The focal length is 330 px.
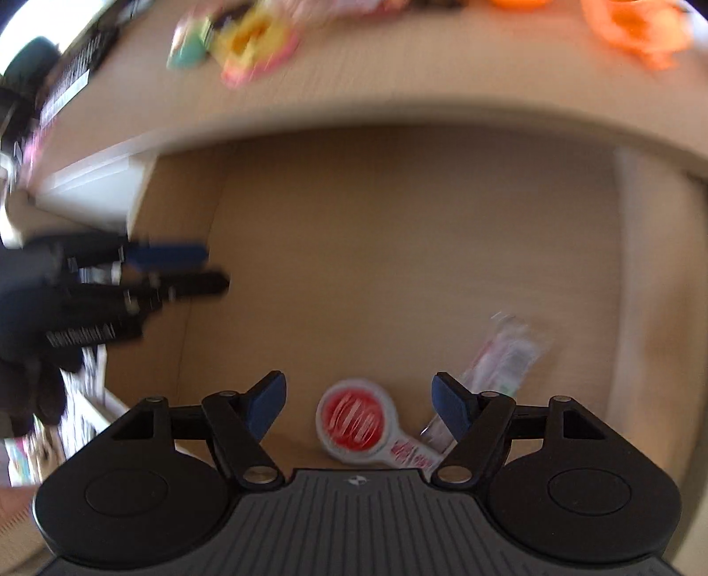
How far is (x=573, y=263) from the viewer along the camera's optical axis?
0.213m

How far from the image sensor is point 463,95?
0.139 m

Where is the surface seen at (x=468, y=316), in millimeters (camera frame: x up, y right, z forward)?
(-9, 84, 246)

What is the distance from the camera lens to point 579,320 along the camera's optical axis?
0.207 m

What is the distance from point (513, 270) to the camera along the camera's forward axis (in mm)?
236

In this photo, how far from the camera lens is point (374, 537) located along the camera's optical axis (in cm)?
4.3

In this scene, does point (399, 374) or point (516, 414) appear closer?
point (516, 414)

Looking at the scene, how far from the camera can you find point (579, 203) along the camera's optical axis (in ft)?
0.697

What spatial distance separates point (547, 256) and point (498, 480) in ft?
0.718

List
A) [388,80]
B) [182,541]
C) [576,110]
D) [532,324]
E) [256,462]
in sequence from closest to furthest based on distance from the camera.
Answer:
1. [182,541]
2. [256,462]
3. [576,110]
4. [388,80]
5. [532,324]

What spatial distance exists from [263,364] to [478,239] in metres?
0.224

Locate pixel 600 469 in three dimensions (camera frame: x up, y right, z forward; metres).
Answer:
(-0.035, 0.052, 0.050)

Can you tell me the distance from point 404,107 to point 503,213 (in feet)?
0.429

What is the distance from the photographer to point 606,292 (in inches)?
7.78

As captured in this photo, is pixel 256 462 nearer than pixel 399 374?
Yes

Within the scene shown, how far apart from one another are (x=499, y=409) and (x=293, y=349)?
0.769 ft

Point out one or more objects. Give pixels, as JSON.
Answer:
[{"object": "clear wrapped packet", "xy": [505, 349]}]

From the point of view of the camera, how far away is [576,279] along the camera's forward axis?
211mm
